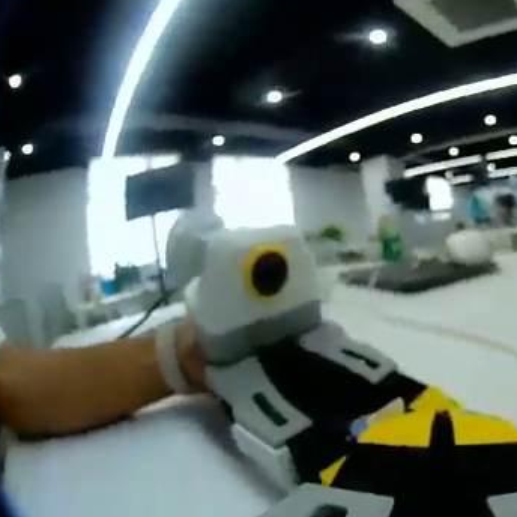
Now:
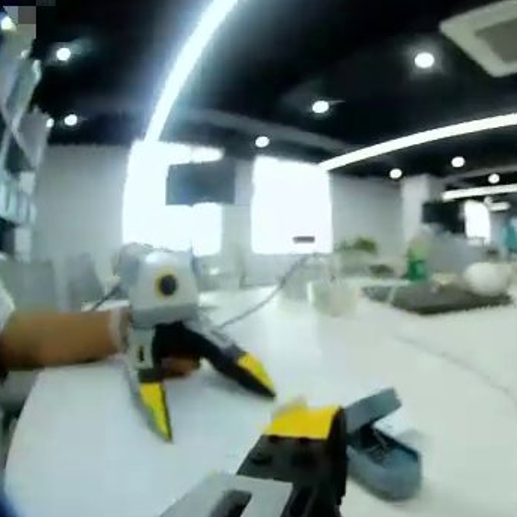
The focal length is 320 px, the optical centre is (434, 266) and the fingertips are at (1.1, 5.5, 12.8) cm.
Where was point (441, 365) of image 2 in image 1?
[445, 342]
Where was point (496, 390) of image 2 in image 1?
out of view
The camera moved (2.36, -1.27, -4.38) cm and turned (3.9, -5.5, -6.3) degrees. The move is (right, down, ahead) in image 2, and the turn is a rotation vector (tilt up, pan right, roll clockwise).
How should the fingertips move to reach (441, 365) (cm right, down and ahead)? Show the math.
In image 1: (445, 342)
Lens distortion: small
With the camera's turn undone = (445, 342) rotated by (-3.9, 5.5, 6.3) degrees = (467, 368)
Parallax in x = 467 - 441 = 26 px
Pixels from centre = 467 - 434 = 33 px
Depth = (focal length * move right - pixels from centre * move ahead) / parallax = (320 * 2.36 - 33 * (-4.38)) / 26 = (755.2 - (-144.54)) / 26 = 899.74 / 26 = 34.6 cm
Right of the camera ~ 0.7 cm
Down from the camera ~ 11.2 cm
From the fingertips = (right, down, depth) - fingertips = (0.7, 11.2, 34.6) - (1.1, 5.5, 12.8) = (-0.4, 5.7, 21.8) cm
Would the fingertips close on that exact spot? no
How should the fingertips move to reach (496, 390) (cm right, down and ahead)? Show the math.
In image 1: out of view, so can't triangulate
Depth by eye ~ 26.9 cm
Right of the camera ~ 5.6 cm
Down from the camera ~ 11.2 cm
From the fingertips = (right, down, depth) - fingertips = (5.6, 11.2, 26.9) - (1.1, 5.5, 12.8) = (4.5, 5.7, 14.1) cm
Would the fingertips close on that exact spot? no
